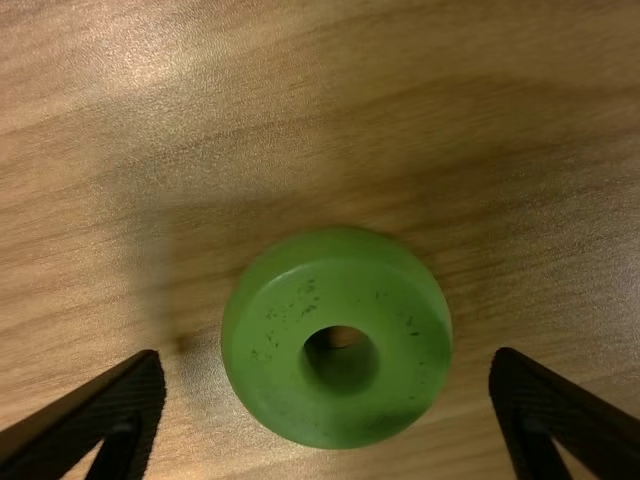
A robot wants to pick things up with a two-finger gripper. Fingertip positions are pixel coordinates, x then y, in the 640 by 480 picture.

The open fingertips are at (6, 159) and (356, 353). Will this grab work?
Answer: No

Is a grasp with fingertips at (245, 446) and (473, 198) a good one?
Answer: Yes

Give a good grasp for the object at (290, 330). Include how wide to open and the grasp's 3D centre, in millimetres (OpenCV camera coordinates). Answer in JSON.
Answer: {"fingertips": [[187, 340], [479, 313]], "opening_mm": 72, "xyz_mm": [2, 22, 96]}

